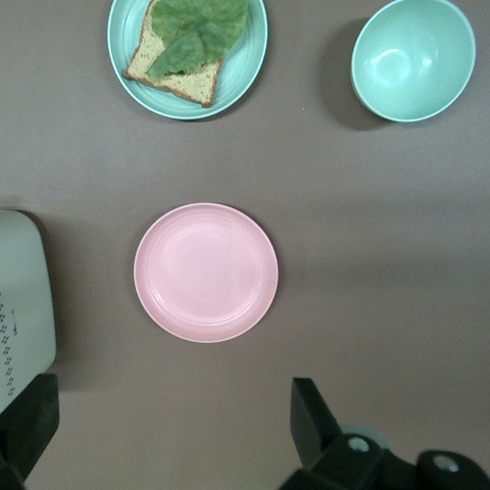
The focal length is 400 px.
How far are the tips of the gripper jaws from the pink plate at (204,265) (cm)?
40.1
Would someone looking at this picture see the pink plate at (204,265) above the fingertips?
yes
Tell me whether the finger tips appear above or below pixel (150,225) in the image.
below
